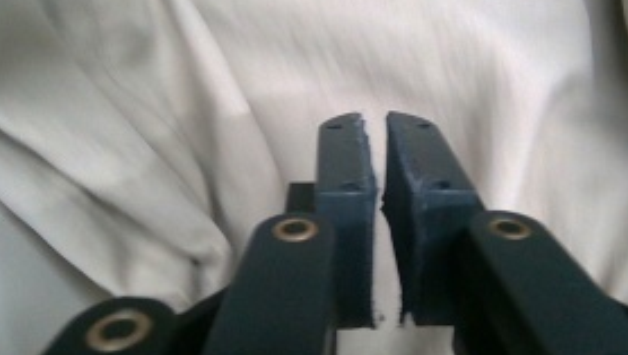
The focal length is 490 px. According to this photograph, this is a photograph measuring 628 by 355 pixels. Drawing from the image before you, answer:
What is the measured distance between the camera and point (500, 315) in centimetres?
6.4

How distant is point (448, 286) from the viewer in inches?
3.48

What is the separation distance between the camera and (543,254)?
7.0cm

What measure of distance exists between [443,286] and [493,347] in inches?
0.76

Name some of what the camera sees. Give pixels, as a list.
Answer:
- cloth [208,62]

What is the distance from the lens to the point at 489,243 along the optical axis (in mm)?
74

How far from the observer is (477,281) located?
0.240 ft

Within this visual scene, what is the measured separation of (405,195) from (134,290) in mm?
112

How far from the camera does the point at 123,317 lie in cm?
6.5

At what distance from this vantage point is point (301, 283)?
0.07 meters

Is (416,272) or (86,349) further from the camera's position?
(416,272)

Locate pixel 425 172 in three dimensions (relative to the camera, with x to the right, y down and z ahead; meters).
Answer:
(0.021, -0.001, 0.091)

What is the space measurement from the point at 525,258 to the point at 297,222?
36mm

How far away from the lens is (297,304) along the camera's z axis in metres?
0.06

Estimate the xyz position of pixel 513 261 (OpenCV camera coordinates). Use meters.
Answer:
(0.029, 0.012, 0.069)

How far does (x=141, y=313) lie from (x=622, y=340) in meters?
0.06
